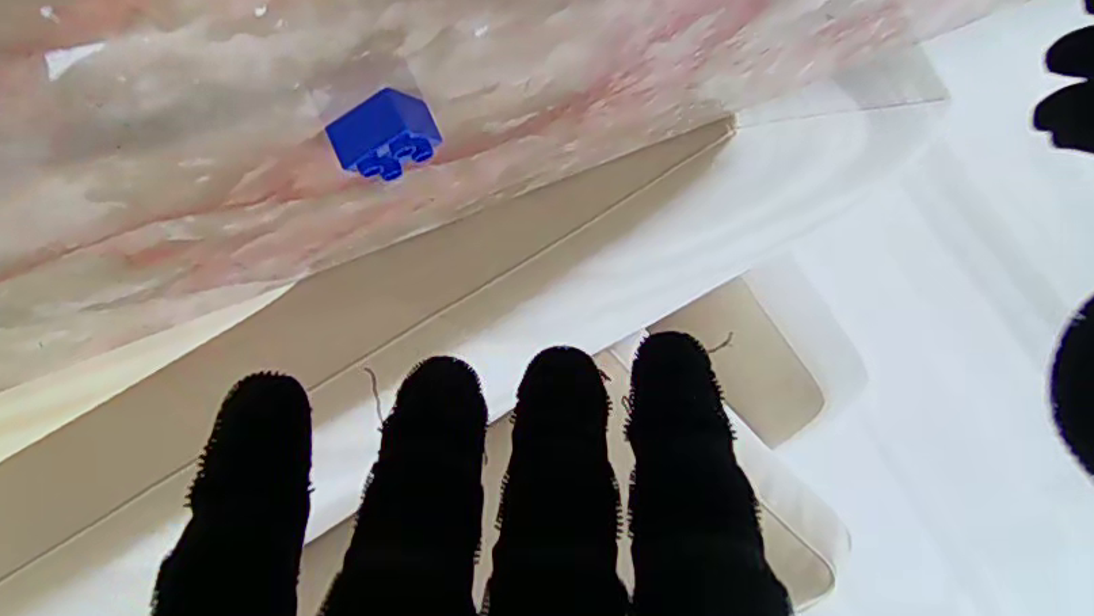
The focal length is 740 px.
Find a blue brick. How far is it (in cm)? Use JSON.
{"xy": [385, 132], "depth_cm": 28.1}
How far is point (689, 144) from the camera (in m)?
0.59
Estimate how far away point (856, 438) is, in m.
0.55
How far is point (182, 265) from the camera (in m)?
0.36
